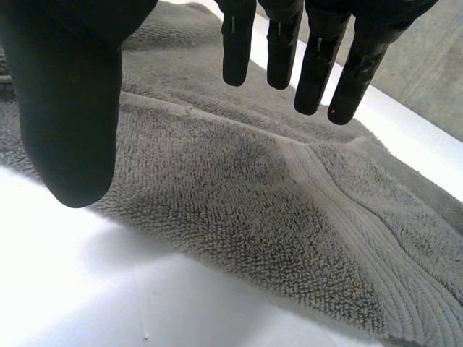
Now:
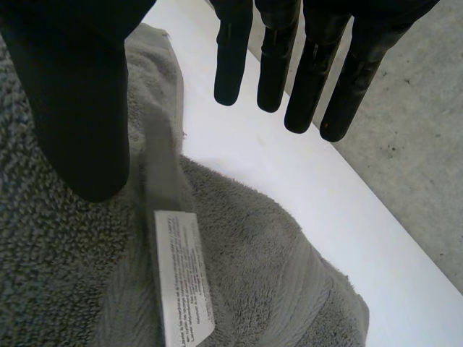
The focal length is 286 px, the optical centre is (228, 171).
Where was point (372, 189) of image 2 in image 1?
out of view
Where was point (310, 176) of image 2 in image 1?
out of view
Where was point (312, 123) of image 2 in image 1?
[431, 124]
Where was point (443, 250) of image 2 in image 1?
out of view
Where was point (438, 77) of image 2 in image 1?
out of view
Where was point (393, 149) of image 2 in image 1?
out of view
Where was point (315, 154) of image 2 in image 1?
[454, 156]
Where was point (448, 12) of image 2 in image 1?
out of view
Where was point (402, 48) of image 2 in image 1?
out of view
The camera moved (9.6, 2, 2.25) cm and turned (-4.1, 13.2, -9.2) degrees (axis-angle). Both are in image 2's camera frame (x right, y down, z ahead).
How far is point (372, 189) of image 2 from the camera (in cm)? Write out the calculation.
Same point in image 1: out of view, so can't triangulate
Depth ~ 53.8 cm
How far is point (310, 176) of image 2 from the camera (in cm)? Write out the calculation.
Same point in image 1: out of view, so can't triangulate
Depth ~ 40.8 cm
